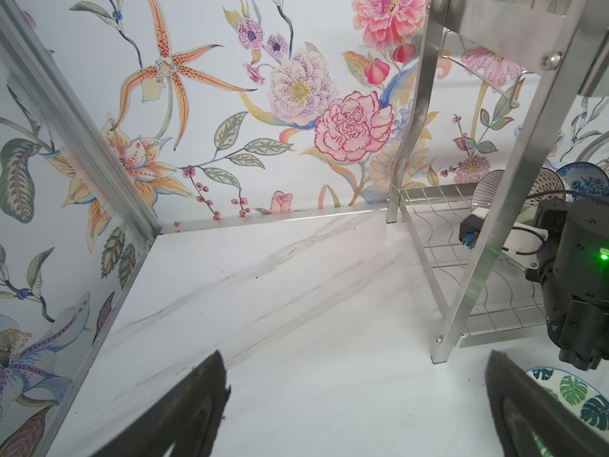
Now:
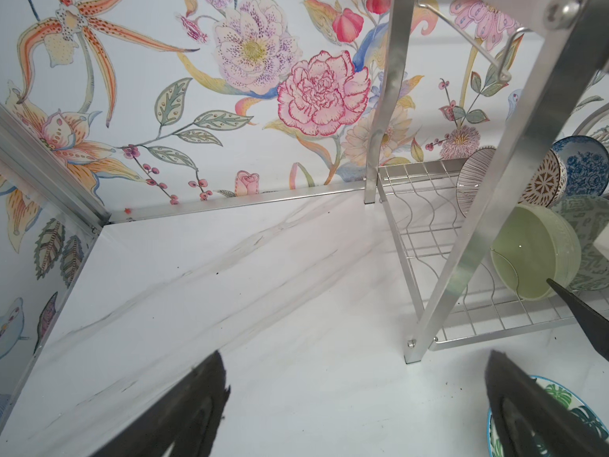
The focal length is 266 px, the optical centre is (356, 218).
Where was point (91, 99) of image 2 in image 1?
[166, 127]
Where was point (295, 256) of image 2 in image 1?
[325, 265]
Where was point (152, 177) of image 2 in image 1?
[202, 194]
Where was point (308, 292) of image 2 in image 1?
[338, 295]
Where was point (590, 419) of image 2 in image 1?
[606, 408]
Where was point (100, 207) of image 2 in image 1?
[154, 220]
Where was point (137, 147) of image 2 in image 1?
[194, 168]
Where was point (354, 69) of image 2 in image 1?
[380, 106]
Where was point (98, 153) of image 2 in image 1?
[162, 172]
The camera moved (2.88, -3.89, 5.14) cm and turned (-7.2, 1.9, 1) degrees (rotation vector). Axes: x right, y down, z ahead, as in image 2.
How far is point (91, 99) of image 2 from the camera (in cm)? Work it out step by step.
In image 1: (166, 127)
Lens distortion: small, but non-square pixels can throw off triangulation
Depth by eye ≈ 37.5 cm
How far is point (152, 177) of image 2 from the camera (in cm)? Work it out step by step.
In image 1: (202, 194)
Lens distortion: small
Corrected for the turn = (202, 194) rotated by (7.2, -1.9, -1) degrees = (186, 162)
Disparity in x = 186 - 152 = 34 px
Pixels from centre = 186 - 356 = -170 px
Depth = (focal length * move right - pixels from centre * move ahead) / disparity = (266 * 2.88 - (-170) * 5.14) / 34 = (766.08 - (-873.8)) / 34 = 1639.88 / 34 = 48.2 cm
